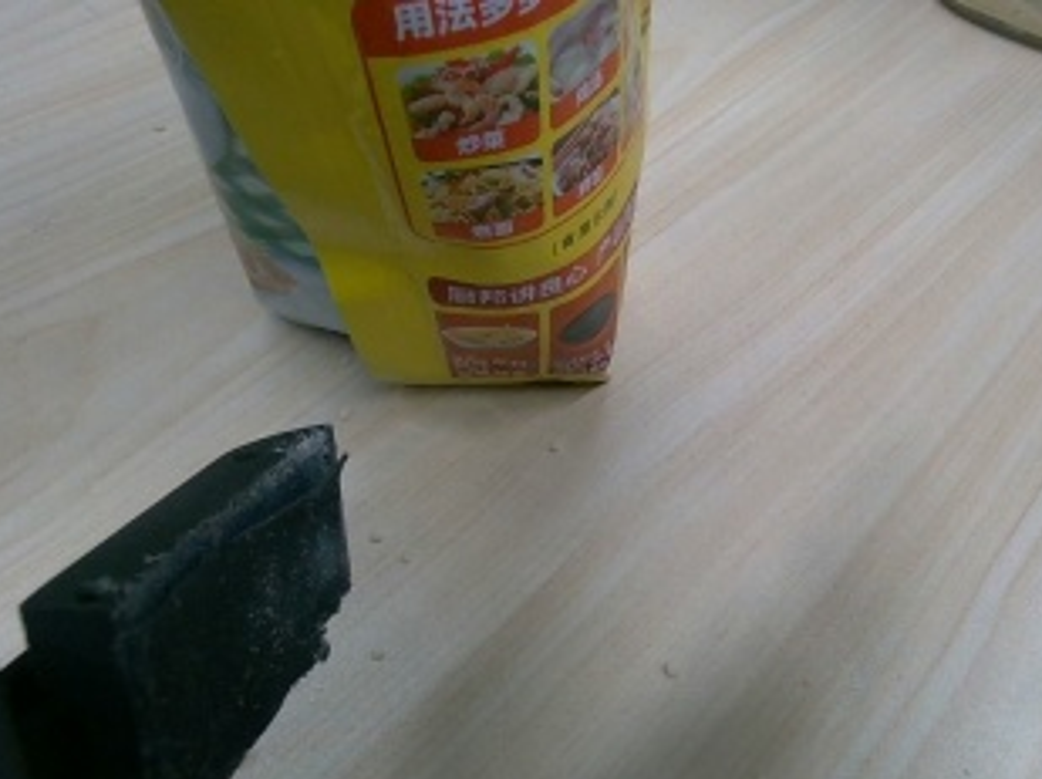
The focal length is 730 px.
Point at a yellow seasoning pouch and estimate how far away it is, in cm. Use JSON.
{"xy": [416, 126], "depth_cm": 8.0}
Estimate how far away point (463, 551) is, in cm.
13.5
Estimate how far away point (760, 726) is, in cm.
12.4
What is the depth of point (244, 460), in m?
0.078
